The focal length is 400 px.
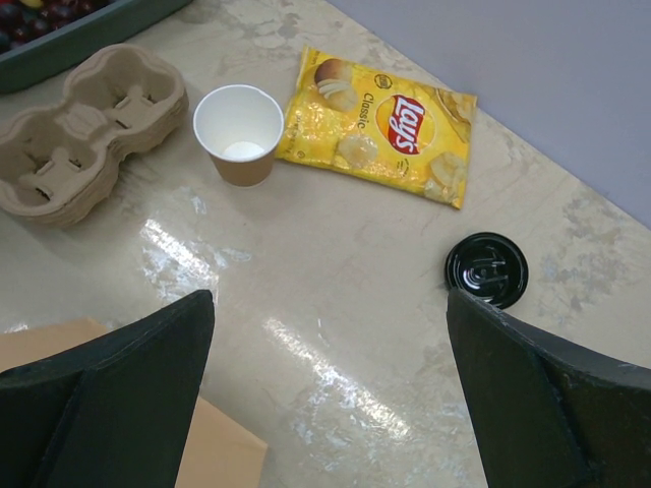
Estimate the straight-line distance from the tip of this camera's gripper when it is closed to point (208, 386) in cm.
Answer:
30.8

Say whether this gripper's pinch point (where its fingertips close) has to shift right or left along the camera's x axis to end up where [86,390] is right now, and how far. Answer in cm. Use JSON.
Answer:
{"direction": "left", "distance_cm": 4.4}

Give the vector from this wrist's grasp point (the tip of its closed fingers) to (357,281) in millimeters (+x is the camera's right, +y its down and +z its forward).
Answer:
(29, 17, 310)

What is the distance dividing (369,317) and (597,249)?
323 millimetres

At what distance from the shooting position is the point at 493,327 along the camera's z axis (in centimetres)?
10.6

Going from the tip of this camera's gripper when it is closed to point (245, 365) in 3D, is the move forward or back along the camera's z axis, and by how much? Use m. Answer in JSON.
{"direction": "forward", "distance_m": 0.265}

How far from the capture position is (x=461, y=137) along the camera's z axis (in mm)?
515

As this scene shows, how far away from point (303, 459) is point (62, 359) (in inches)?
14.36

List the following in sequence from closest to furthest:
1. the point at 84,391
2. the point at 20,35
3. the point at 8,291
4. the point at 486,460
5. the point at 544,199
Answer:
the point at 84,391
the point at 486,460
the point at 8,291
the point at 20,35
the point at 544,199

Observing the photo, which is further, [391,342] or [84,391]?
[391,342]

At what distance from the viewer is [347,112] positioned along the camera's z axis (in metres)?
0.49

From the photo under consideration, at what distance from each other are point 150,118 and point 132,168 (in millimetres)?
81

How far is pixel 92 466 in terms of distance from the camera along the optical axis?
7.5cm

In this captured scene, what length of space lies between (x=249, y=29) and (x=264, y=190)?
0.24 meters

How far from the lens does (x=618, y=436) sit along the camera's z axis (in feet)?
0.20

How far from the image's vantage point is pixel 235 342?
420 mm

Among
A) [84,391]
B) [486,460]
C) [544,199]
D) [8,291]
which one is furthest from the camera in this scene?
[544,199]

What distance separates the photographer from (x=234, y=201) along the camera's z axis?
18.36 inches

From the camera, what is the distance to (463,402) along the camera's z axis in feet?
1.43

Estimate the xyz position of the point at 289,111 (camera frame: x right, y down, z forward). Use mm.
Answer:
(-55, -172, 496)

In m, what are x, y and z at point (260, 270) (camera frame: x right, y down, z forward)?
(-0.081, 0.023, 0.446)

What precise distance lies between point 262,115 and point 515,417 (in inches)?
15.80

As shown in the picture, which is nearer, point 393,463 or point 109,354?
point 109,354

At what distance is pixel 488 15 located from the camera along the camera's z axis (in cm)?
46.1

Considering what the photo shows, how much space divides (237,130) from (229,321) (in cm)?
21.6

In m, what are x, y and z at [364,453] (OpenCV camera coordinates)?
(0.032, 0.208, 0.405)

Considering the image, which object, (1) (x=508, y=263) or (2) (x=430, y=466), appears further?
(1) (x=508, y=263)
